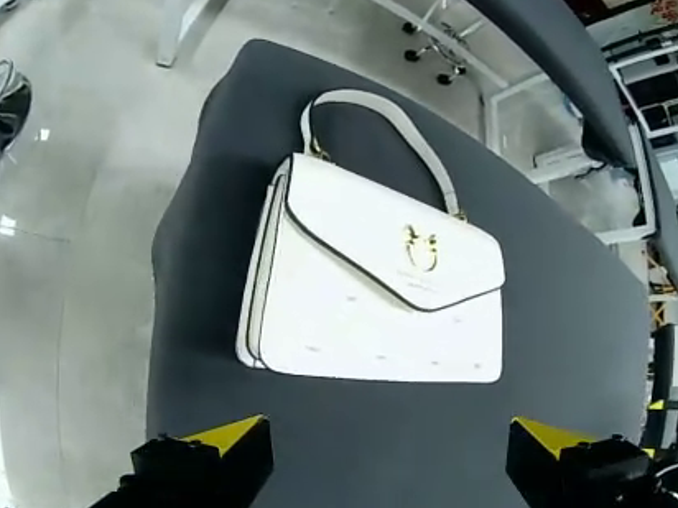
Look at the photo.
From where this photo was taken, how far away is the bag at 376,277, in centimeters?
20.7 cm
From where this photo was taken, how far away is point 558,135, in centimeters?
225.9 cm
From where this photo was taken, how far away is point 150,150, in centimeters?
93.4 cm
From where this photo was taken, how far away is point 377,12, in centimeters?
151.7 cm
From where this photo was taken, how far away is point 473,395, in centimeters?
31.6 cm
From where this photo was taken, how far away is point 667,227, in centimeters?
122.0 cm
